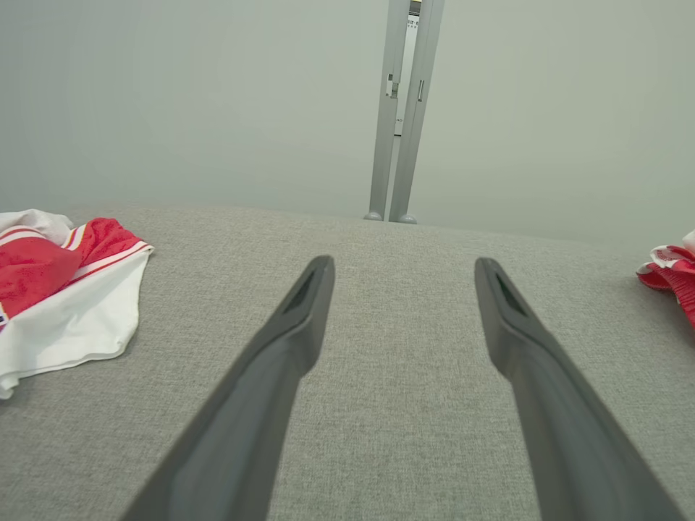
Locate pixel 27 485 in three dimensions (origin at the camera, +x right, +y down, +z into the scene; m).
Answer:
(-0.150, 0.106, 0.177)

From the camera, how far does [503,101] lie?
59.5 centimetres

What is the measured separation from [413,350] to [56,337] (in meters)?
0.230

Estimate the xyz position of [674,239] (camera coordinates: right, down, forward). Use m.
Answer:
(0.761, -0.047, 0.716)

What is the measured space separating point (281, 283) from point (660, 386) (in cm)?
29.6

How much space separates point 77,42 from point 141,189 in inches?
10.03

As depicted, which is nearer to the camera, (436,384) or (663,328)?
(436,384)

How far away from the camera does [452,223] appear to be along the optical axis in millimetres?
733

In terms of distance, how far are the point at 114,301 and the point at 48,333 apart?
0.043 meters

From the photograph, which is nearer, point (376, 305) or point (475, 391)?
point (475, 391)

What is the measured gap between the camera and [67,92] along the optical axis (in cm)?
62.9

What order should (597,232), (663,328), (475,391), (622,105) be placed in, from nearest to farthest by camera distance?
(475,391)
(663,328)
(622,105)
(597,232)

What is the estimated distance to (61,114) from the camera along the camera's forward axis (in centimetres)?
65.0

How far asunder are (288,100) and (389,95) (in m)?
0.177

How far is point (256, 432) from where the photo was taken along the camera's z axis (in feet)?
0.220

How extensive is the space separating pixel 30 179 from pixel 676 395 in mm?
1001

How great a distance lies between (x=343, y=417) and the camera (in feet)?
0.672

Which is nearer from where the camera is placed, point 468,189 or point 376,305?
point 376,305

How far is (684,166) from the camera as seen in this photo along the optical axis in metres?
0.629

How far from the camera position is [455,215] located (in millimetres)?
722

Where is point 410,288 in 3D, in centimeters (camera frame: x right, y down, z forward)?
(5.5, 2.4, 30.2)

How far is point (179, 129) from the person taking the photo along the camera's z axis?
2.149 ft

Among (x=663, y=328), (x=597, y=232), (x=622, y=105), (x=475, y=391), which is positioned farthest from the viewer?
(x=597, y=232)
